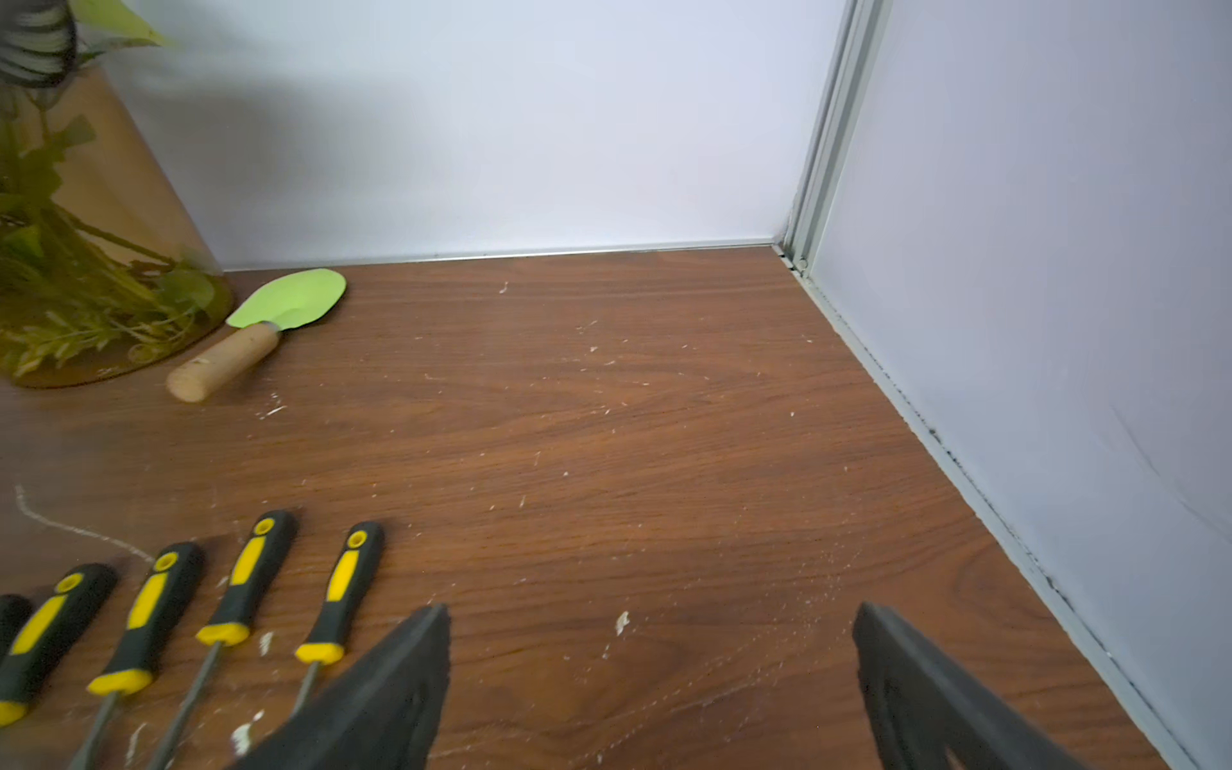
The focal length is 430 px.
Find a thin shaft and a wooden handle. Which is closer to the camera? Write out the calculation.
Thin shaft: at (169, 744), depth ≈ 18.2 cm
Wooden handle: at (207, 373), depth ≈ 29.3 cm
Compare the depths: 18.2 < 29.3
Closer: thin shaft
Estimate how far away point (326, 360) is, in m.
0.36
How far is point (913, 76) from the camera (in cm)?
35.9
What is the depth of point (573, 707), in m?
0.20
